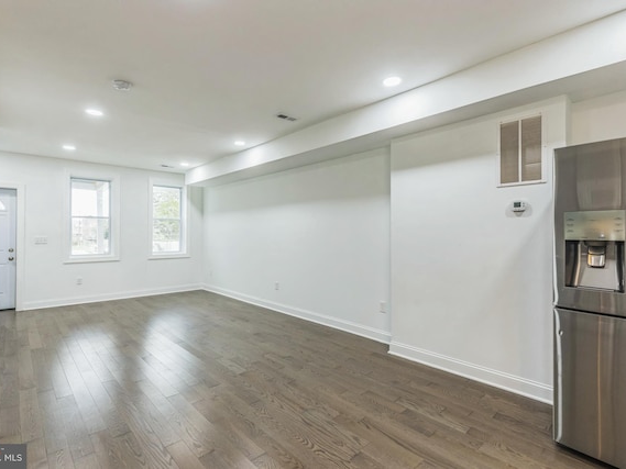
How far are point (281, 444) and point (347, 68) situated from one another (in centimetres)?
286

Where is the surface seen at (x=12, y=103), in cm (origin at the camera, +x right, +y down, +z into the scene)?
(-320, -139, 339)

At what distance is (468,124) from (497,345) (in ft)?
6.70

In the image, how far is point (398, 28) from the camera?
88.1 inches

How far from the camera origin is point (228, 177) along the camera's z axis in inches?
246

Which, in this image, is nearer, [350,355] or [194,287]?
[350,355]

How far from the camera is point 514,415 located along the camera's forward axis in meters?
2.50

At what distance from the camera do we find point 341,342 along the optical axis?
4100mm

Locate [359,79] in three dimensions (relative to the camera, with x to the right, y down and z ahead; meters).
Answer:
(0.41, -1.39, 2.95)

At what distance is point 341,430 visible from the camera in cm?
227

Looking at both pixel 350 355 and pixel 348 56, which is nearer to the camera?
pixel 348 56

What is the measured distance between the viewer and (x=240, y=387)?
286cm

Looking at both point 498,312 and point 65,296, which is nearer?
point 498,312

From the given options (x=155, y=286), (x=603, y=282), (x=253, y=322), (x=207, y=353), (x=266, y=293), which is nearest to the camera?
(x=603, y=282)

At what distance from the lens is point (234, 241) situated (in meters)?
6.71

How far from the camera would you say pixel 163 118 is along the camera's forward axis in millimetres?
3881

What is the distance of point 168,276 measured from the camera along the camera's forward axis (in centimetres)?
724

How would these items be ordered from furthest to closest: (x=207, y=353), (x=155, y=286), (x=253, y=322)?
(x=155, y=286), (x=253, y=322), (x=207, y=353)

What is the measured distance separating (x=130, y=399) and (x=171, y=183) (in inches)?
219

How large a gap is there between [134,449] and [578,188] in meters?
3.22

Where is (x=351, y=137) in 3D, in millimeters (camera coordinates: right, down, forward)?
(428, -1092, 3722)

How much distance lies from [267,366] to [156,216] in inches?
205

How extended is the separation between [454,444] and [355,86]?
9.65 ft
